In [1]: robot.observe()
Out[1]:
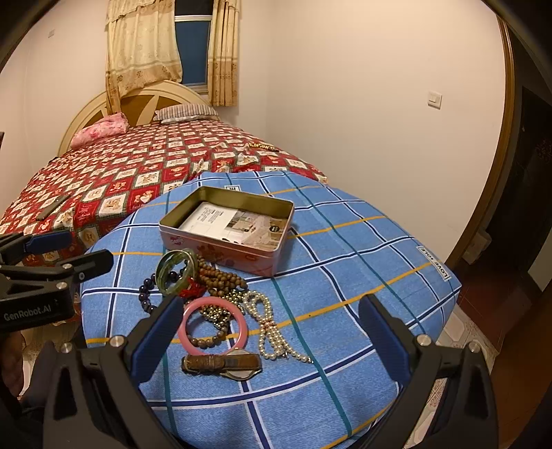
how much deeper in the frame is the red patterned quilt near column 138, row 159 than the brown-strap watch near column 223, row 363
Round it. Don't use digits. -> fifty-seven centimetres
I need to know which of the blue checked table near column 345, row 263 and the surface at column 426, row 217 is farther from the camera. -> the surface at column 426, row 217
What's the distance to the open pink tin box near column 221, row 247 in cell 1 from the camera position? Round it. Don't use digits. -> twenty-nine centimetres
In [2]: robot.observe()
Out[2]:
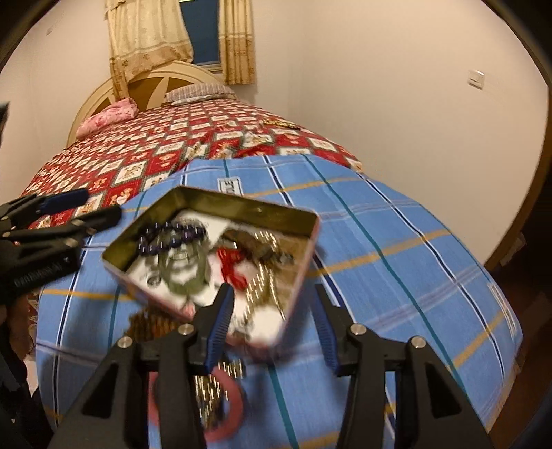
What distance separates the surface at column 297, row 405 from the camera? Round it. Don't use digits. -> twelve centimetres
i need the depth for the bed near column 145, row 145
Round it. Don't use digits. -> fifty-eight centimetres
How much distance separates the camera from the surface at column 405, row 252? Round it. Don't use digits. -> twenty-two centimetres
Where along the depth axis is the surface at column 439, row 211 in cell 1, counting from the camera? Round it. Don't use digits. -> ninety-three centimetres
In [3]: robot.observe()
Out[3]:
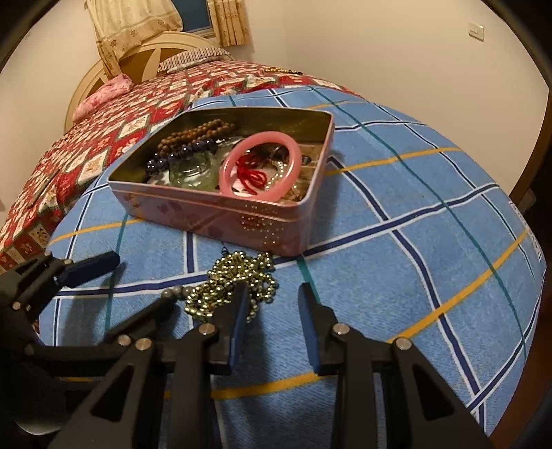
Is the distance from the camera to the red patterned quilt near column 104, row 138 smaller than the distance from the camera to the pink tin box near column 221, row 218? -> no
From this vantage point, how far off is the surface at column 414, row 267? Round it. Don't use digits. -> twelve centimetres
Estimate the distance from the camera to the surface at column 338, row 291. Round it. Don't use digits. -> twelve centimetres
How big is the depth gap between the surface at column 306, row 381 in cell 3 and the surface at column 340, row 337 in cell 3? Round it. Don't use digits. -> two centimetres
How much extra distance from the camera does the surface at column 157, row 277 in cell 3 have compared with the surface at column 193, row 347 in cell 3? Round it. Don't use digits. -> eight centimetres
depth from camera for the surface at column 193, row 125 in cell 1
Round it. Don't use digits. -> one hundred forty-seven centimetres
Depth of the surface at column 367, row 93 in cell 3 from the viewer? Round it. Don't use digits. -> one hundred twelve centimetres
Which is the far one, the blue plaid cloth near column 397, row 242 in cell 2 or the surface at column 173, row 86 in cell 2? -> the surface at column 173, row 86 in cell 2
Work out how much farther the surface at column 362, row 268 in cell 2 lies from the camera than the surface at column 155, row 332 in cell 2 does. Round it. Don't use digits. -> six centimetres
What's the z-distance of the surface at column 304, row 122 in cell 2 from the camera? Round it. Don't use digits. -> one hundred ninety-seven centimetres
